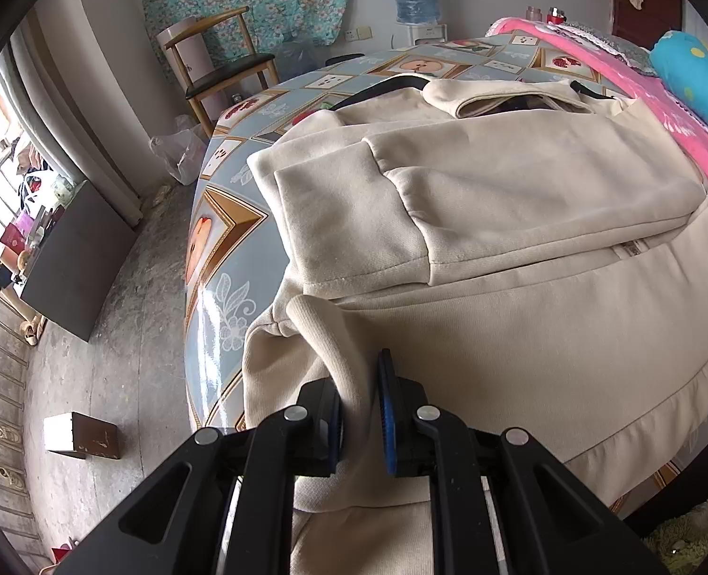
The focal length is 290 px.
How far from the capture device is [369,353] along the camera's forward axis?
0.387ft

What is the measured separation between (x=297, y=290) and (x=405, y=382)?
3.07 inches

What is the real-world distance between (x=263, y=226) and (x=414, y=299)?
5.19 inches

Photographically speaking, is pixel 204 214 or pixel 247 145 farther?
pixel 247 145

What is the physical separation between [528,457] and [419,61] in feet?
1.738

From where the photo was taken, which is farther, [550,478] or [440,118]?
[440,118]

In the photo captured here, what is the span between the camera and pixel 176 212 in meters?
1.100

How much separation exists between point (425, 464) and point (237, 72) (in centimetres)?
133.8

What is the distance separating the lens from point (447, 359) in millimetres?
120

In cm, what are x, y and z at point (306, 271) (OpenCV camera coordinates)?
(-2.3, -0.8, 13.7)

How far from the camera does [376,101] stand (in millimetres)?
258

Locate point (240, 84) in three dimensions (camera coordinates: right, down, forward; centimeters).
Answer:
(-70.8, -125.4, 137.1)

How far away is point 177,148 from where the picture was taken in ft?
3.618

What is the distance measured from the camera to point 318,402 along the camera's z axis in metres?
0.086

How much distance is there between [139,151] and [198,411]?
1593mm

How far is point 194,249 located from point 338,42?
6.084ft

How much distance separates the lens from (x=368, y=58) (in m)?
0.409

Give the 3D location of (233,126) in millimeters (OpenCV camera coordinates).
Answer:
(-173, -229, 344)

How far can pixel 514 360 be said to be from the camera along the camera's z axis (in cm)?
11.4

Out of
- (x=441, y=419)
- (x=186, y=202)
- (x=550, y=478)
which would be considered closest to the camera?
(x=550, y=478)

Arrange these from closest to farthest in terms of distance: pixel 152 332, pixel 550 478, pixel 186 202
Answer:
pixel 550 478, pixel 152 332, pixel 186 202

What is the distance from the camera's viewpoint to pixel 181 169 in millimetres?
1123

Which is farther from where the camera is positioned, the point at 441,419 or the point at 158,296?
the point at 158,296
